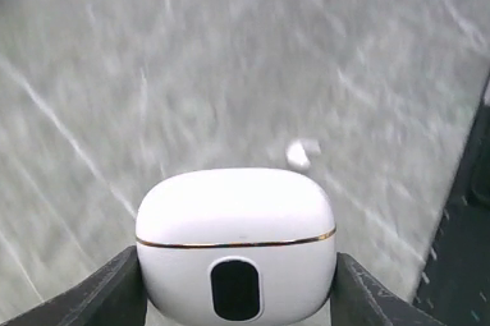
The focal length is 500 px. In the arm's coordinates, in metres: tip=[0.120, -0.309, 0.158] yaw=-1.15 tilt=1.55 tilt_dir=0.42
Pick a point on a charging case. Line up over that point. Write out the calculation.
Charging case: pixel (237, 242)
Going straight down, the gripper lands at: (243, 263)
Error right in the picture ~ -0.003 m
Error up in the picture ~ -0.010 m, after correcting for the viewing angle (in raw pixels, the point is above the landing spot)
Picture right, in the arm's axes = (cos(yaw), sin(yaw)) = (cos(-1.15), sin(-1.15)) = (0.408, -0.913)
Picture up, in the arm's axes = (-sin(yaw), cos(yaw)) = (0.913, 0.408)
Move = error right * picture right + error up * picture up = -0.003 * (0.408, -0.913) + (-0.010) * (0.913, 0.408) = (-0.010, -0.001) m
Goal = tip + move = (0.120, -0.309) + (-0.010, -0.001) = (0.110, -0.310) m
Distance to move = sqrt((-0.010)**2 + (-0.001)**2) = 0.010 m
Lined up before the move (within 0.02 m)? 0.010 < 0.02, so yes
